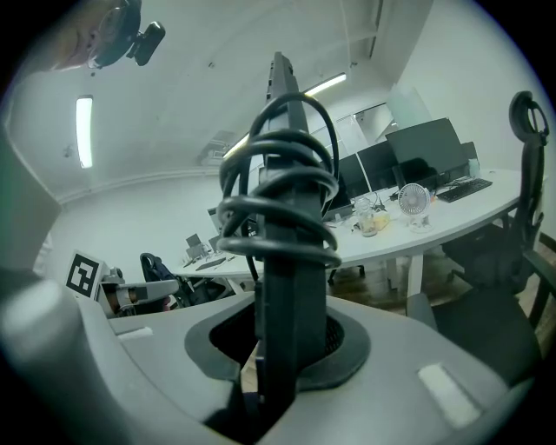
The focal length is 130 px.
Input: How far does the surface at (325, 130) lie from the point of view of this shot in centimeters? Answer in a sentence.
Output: From the look of it, the surface at (325, 130) is 271 cm from the camera.
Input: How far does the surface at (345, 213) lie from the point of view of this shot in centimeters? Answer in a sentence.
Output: From the look of it, the surface at (345, 213) is 96 cm from the camera.
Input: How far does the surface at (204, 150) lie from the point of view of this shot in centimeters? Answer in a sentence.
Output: From the look of it, the surface at (204, 150) is 319 cm from the camera.
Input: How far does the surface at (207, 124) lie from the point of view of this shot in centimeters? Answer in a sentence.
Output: From the look of it, the surface at (207, 124) is 243 cm from the camera.
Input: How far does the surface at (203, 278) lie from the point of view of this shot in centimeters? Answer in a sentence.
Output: From the look of it, the surface at (203, 278) is 129 cm from the camera.
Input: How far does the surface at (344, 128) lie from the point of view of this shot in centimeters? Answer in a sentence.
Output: From the look of it, the surface at (344, 128) is 250 cm from the camera.
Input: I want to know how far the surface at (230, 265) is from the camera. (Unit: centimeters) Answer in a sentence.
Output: The surface at (230, 265) is at a depth of 106 cm.
